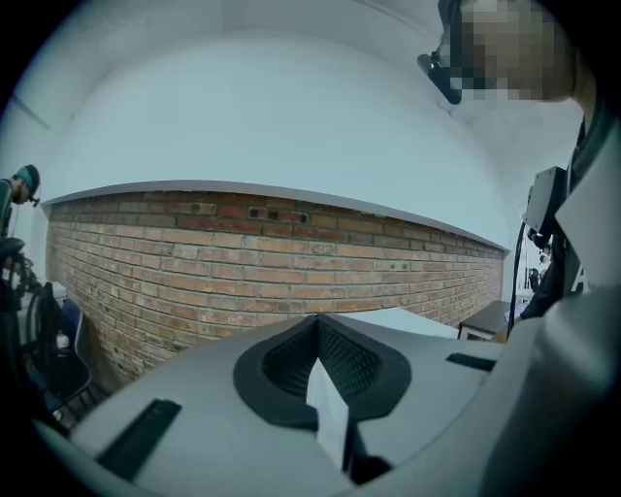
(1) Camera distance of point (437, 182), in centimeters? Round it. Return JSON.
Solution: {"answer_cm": 63}
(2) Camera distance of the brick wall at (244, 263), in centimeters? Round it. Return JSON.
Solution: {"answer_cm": 52}
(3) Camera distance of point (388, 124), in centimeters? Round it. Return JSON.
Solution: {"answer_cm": 59}
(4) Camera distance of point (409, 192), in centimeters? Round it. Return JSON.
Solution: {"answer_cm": 56}
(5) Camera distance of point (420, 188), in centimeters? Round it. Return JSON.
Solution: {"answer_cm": 59}
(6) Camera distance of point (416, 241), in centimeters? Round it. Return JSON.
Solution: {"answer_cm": 72}
